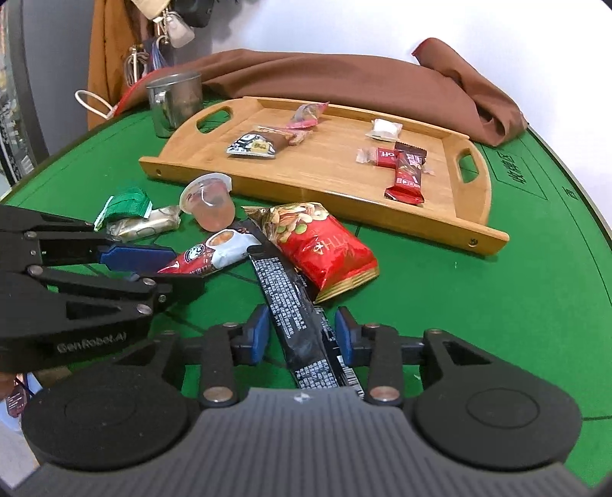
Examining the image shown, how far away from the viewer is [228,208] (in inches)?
8.62

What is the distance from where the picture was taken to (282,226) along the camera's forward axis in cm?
18.6

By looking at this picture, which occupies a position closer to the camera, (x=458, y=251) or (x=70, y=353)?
(x=70, y=353)

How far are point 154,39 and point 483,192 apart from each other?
1.053 m

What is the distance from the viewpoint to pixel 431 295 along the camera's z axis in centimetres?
18.7

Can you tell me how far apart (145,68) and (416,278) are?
108.3 cm

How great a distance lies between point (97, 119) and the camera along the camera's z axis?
79.9 cm

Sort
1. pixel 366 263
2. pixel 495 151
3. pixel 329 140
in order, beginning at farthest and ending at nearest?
pixel 495 151
pixel 329 140
pixel 366 263

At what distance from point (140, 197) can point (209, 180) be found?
7.7 centimetres

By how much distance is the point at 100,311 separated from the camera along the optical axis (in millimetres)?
94

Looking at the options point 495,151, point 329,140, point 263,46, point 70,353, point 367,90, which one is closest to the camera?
point 70,353

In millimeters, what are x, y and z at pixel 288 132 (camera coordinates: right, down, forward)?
(-15, -135, 327)

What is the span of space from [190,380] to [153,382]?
85 mm

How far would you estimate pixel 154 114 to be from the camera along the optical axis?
36.3 centimetres

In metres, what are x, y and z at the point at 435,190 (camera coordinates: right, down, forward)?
(0.136, -0.054, 0.266)

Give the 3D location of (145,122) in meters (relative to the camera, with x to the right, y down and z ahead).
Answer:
(-0.302, -0.236, 0.458)

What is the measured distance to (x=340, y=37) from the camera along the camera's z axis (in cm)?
80.6

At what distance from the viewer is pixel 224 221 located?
22.0 centimetres

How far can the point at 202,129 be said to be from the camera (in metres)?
0.405

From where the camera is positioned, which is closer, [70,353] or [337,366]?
[70,353]

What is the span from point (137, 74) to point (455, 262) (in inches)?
42.95

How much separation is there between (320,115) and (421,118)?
0.639 feet

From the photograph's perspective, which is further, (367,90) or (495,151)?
(367,90)
